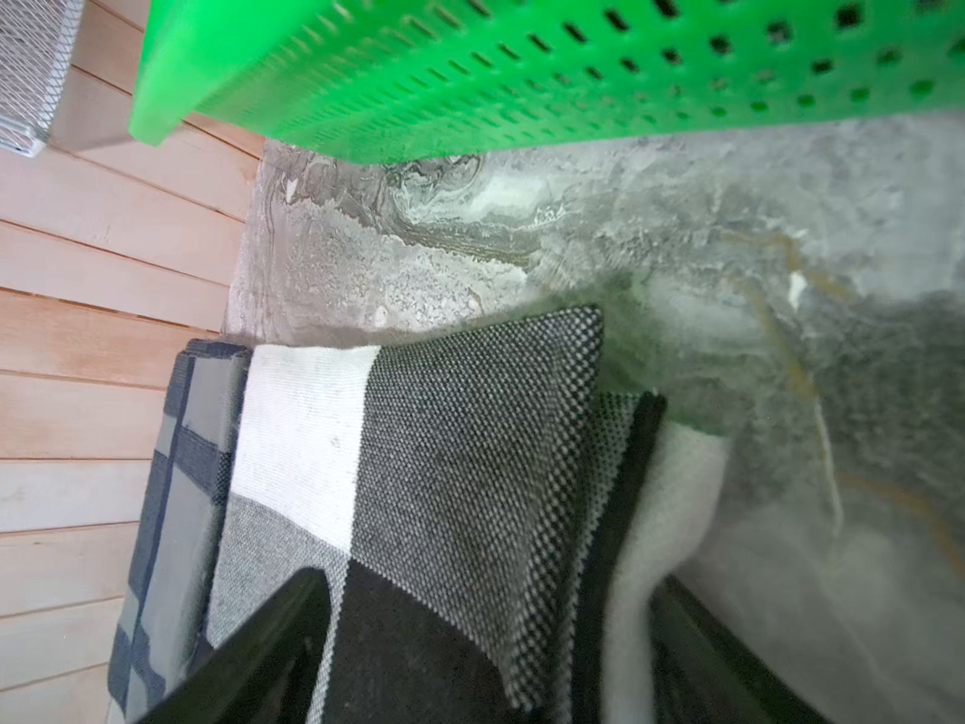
Which way is the basket @ 369,81 from the fingertips, left or right, and how far? Answer: 0.035 metres to the left
In the approach direction, what's the distance between the fingertips and the basket @ 369,81? Answer: 0.068 metres
tell me up or down in the wrist image to point at the basket @ 369,81 Answer: Up
